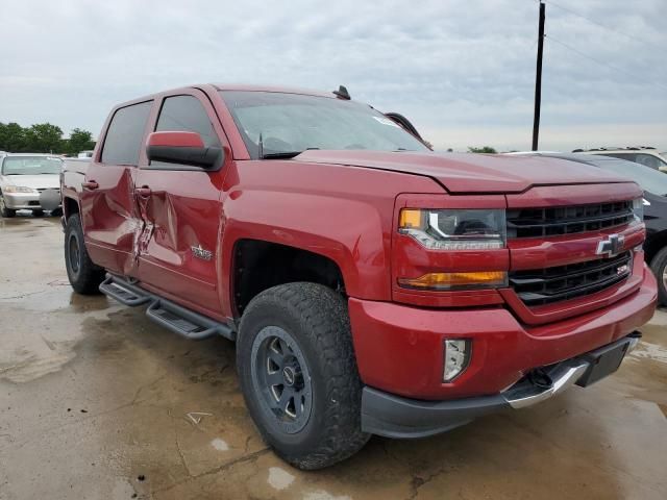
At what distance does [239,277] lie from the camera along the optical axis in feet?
9.61

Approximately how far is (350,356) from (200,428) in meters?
1.19

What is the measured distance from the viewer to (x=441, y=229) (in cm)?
201

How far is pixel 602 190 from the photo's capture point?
2430mm

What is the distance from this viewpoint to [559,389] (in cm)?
219

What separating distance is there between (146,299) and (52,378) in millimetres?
777

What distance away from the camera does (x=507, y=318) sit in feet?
6.66

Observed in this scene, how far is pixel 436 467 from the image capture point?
2.63 metres

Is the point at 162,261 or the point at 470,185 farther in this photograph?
the point at 162,261

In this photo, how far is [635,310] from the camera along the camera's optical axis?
2555mm

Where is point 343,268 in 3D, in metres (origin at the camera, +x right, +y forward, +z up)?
(0.04, 2.19, -0.07)

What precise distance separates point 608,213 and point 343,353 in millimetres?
1349

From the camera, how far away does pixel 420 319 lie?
6.51 ft

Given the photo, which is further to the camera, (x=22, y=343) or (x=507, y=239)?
(x=22, y=343)

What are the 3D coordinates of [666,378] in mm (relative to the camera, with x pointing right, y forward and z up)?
(2255, 3742, -872)

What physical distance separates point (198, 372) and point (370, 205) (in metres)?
2.18

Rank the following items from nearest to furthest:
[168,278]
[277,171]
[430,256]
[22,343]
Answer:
[430,256] → [277,171] → [168,278] → [22,343]

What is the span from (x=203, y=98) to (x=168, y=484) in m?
2.16

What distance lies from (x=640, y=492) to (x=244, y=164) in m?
2.40

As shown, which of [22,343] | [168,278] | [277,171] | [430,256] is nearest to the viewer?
[430,256]

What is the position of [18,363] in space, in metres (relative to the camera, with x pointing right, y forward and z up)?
(-2.21, 3.88, -0.79)

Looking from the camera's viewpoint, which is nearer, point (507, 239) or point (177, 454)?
point (507, 239)

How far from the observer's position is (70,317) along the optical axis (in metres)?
5.01
